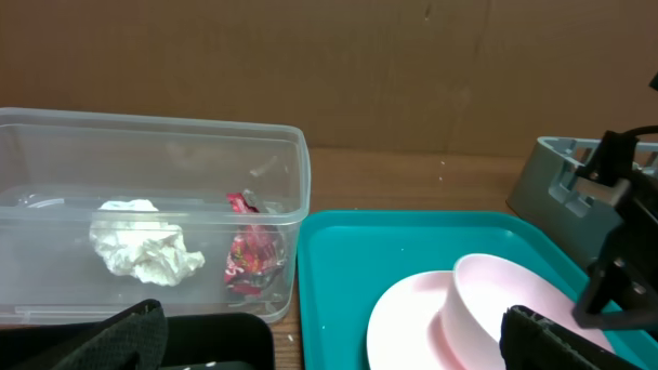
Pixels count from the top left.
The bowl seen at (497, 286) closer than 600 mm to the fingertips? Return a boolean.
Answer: True
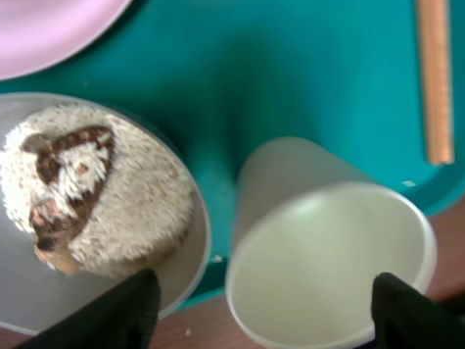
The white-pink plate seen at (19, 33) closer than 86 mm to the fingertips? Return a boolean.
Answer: False
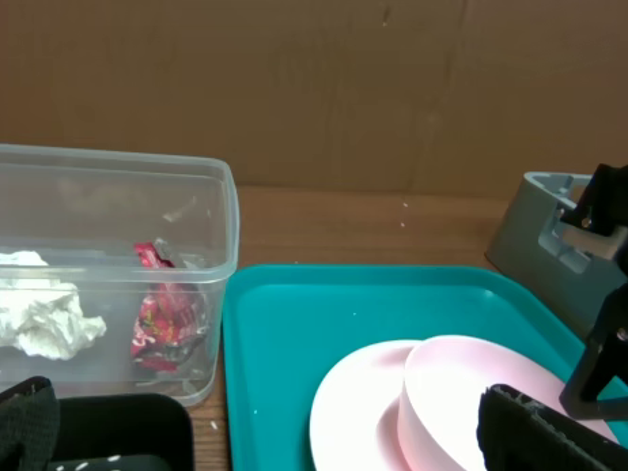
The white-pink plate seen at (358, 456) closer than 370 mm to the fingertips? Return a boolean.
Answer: True
